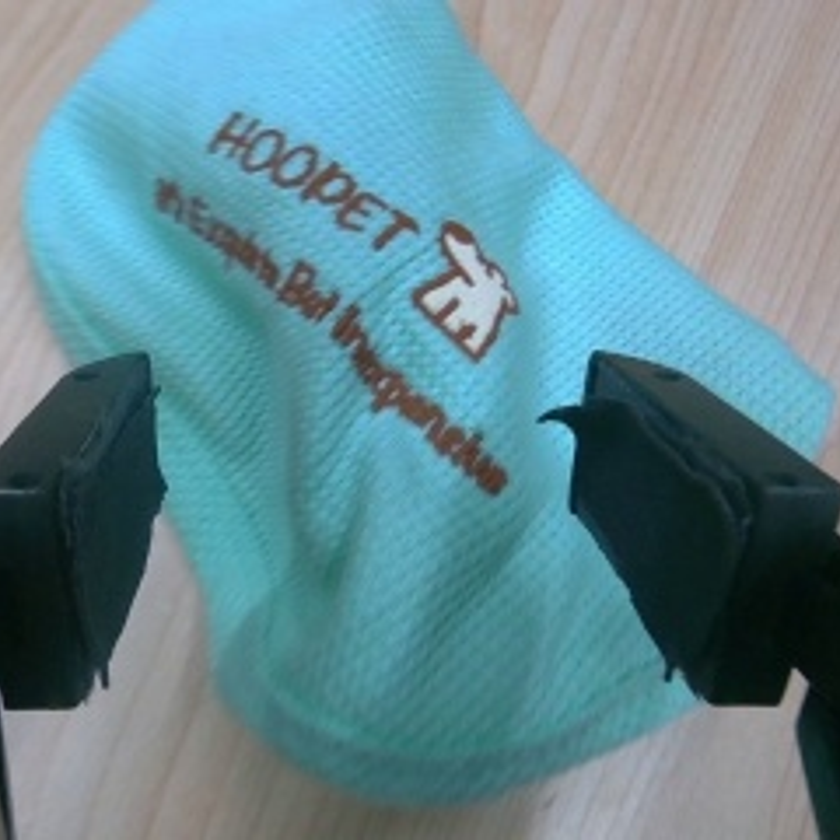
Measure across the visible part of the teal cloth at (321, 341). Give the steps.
True size ≈ 17.7 cm
Endpoints: (74, 93), (687, 707)
Apparent size = √((687 - 74)² + (707 - 93)²) = 868 px
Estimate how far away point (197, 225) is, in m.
0.152
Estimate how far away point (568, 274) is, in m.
0.156
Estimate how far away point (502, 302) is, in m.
0.133
